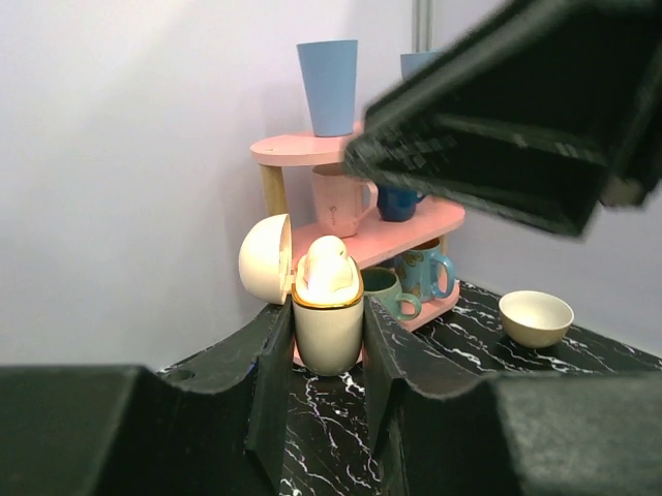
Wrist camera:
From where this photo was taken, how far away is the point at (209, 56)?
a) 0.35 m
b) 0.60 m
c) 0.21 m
b) 0.60 m
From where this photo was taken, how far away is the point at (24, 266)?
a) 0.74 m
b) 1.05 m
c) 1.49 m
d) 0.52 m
d) 0.52 m
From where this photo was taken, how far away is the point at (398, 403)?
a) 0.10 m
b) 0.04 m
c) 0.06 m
c) 0.06 m
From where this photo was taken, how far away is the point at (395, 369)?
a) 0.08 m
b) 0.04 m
a) 0.08 m
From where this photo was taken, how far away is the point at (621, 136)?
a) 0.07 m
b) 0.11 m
b) 0.11 m
